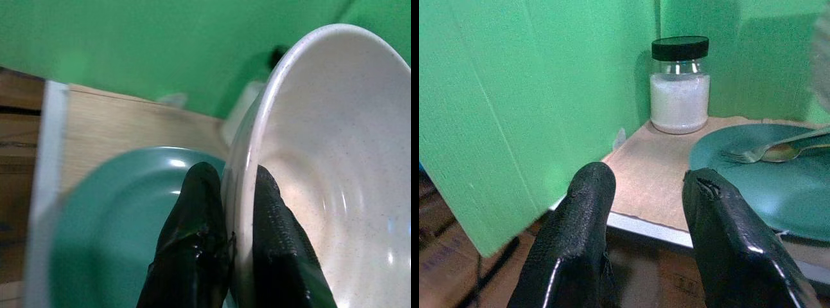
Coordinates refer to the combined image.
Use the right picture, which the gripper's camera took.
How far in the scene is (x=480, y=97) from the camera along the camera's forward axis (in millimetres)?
232

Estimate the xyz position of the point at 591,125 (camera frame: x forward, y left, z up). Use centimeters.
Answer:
(36.7, 5.0, 4.2)

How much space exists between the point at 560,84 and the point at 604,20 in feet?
0.40

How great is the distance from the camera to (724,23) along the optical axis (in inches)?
17.09

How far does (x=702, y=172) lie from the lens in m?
0.09

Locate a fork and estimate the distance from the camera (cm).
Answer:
(765, 147), 36.2 cm

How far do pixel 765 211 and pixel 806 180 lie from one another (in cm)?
8.0

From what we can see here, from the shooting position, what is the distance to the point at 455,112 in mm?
218

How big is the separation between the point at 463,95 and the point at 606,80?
202mm

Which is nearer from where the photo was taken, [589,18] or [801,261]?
[801,261]

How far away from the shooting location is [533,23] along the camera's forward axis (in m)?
0.26

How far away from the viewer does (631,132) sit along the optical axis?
1.530 feet

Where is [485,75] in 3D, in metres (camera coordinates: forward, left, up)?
(0.231, 0.126, 0.071)

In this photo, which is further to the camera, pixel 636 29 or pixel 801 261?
pixel 636 29

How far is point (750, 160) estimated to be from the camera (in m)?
0.36

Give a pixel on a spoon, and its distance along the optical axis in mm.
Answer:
(791, 149), 350 mm

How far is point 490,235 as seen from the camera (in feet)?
0.87

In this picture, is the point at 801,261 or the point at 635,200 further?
the point at 635,200

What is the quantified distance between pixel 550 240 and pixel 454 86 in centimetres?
21.0
